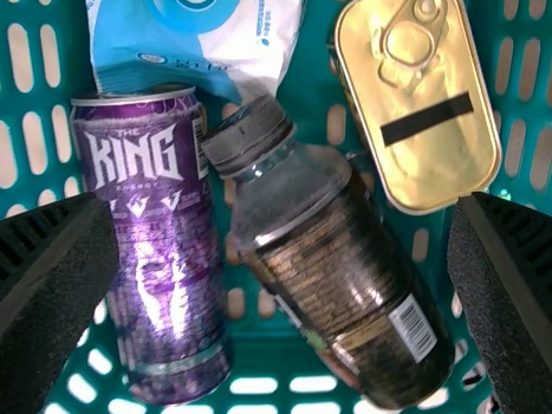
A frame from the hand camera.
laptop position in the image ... Not in view
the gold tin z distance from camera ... 8.1 in
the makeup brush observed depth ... Makeup brush not found
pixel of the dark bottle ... [333, 280]
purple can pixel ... [161, 244]
